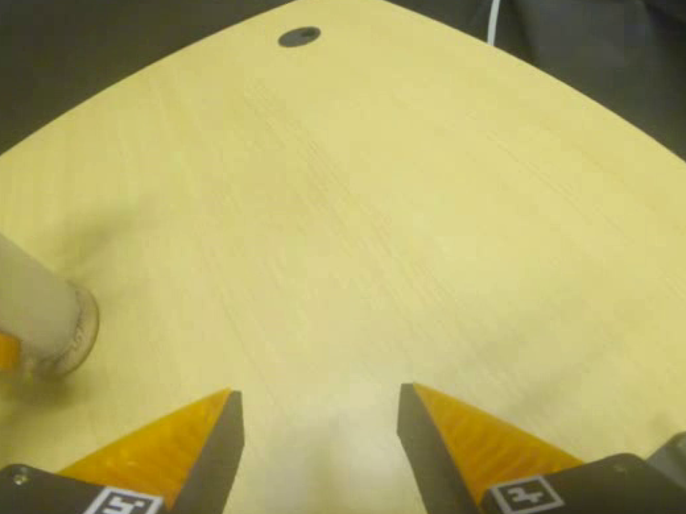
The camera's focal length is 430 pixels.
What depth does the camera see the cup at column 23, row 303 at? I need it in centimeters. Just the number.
22.4
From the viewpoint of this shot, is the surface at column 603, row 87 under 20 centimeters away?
no
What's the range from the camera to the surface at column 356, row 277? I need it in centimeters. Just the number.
27.7
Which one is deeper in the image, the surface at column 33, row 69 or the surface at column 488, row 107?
surface at column 33, row 69
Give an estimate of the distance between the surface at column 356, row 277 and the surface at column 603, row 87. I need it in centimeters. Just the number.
51.7
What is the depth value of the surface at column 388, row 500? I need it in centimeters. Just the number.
19.7
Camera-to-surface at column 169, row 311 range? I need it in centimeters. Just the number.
29.0
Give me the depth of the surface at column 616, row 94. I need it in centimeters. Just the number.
47.8
